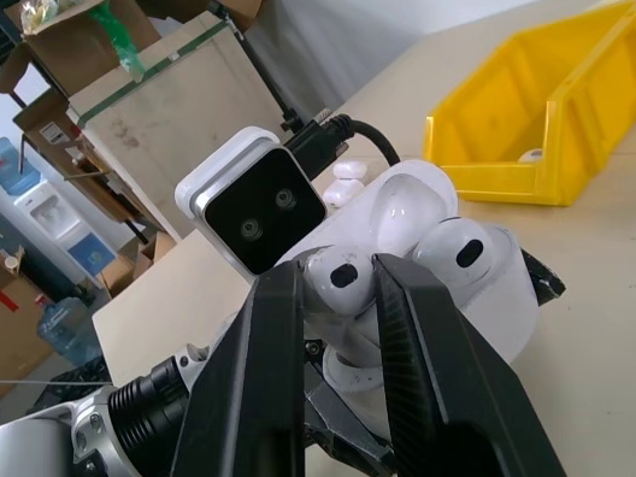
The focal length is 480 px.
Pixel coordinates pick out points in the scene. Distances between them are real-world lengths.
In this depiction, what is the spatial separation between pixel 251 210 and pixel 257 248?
0.016 meters

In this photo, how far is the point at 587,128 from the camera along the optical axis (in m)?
0.330

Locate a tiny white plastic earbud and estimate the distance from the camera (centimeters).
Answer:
(340, 280), 10.1 centimeters

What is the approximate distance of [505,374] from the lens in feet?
0.214

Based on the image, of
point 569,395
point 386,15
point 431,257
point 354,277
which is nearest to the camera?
point 354,277

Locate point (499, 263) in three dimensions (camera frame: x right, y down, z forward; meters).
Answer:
(0.048, 0.007, 0.129)

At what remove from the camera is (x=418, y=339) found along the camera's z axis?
69 millimetres

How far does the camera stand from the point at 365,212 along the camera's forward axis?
0.419ft

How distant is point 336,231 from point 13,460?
0.710 feet

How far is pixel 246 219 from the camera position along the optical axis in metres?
0.187

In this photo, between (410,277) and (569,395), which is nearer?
(410,277)

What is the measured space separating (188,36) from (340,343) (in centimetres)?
118.4

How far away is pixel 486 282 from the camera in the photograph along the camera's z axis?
12.8 cm

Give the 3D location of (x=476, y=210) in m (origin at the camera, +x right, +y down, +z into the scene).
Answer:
(0.130, -0.023, 0.397)

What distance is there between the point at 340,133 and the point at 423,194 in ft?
0.302

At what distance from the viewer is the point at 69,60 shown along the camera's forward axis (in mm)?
1030

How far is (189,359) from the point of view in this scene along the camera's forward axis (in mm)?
262

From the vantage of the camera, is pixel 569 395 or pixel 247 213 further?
pixel 569 395
